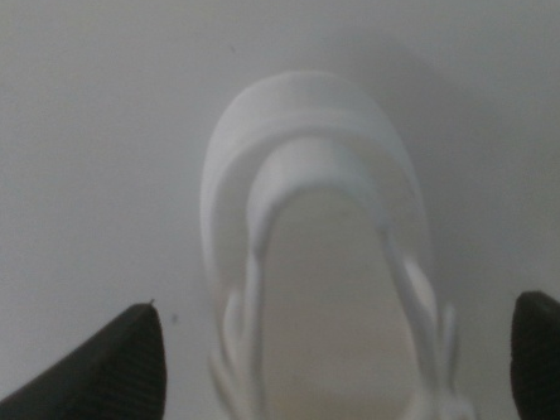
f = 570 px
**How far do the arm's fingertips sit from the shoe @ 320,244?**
around 2.6 cm

